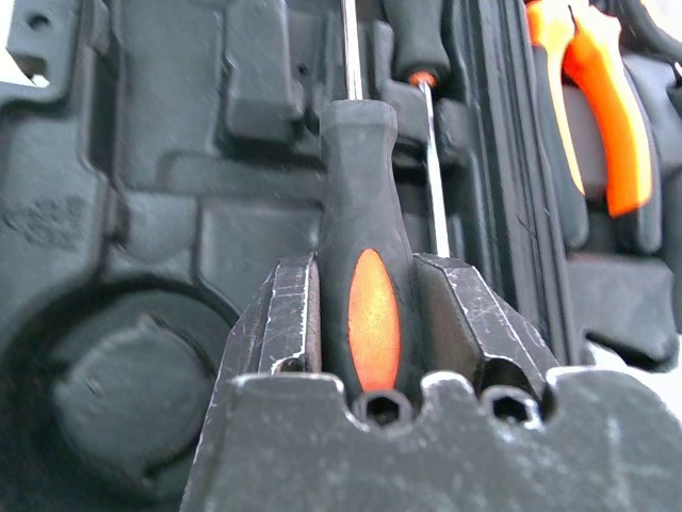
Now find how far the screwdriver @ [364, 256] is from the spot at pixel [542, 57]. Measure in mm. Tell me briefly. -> Estimated: 123 millimeters.
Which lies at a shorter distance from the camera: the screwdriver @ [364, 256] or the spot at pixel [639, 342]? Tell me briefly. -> The screwdriver @ [364, 256], I think.
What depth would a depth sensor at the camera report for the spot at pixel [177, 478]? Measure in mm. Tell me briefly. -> Somewhere near 92 millimeters.
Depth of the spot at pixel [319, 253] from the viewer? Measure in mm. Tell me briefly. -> Looks like 94 millimeters.
